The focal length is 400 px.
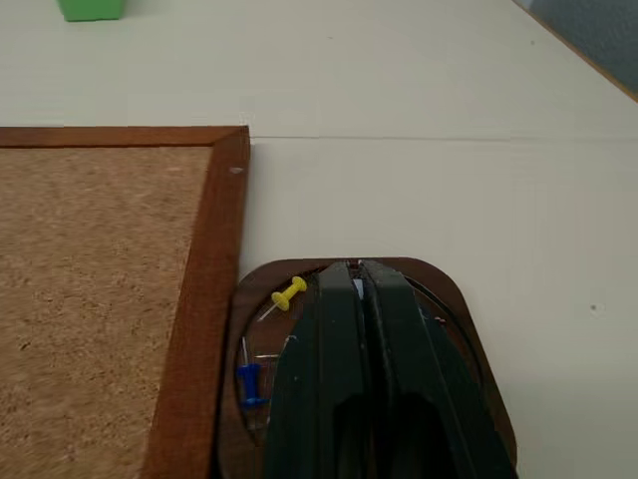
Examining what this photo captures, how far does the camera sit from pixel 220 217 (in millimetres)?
171

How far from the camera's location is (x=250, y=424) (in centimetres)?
11.5

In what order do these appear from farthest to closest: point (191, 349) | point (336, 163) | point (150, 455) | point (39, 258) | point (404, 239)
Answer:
point (336, 163) → point (404, 239) → point (39, 258) → point (191, 349) → point (150, 455)

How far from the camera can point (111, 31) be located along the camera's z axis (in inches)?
13.68

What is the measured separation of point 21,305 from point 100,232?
0.04 metres

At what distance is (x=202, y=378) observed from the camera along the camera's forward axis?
0.12 metres

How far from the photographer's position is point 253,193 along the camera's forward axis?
0.658 feet

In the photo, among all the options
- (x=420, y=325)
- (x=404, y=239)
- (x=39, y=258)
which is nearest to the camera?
(x=420, y=325)

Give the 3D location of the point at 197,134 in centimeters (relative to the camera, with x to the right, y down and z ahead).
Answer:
(-6.4, -5.8, 21.4)

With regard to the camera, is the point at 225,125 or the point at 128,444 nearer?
the point at 128,444

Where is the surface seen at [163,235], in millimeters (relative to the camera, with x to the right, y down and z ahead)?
(-63, -2, 164)

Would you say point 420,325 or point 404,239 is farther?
point 404,239

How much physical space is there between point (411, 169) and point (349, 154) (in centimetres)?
3.7

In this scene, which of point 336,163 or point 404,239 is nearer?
point 404,239

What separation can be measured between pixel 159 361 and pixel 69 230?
0.08 meters

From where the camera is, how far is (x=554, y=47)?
36.7cm

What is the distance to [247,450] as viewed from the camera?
0.359 feet

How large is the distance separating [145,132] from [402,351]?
200 mm

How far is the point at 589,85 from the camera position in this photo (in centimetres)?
31.3

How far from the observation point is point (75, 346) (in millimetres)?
128

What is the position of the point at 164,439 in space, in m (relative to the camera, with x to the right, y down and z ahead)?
(-0.042, 0.056, 0.109)

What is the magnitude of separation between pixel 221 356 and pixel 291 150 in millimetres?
136

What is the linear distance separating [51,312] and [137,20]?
33.8 centimetres
